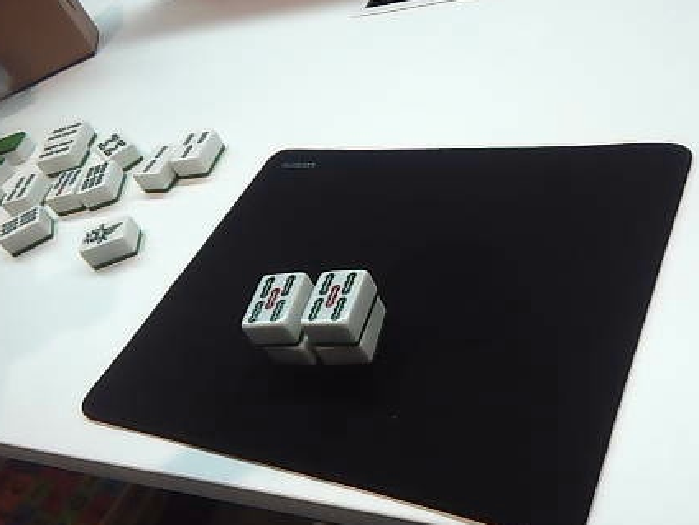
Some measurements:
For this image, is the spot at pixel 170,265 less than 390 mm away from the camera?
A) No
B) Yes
A) No
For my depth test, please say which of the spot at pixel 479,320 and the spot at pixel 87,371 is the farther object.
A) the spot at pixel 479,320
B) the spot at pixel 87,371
B) the spot at pixel 87,371
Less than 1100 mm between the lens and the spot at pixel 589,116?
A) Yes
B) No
A) Yes
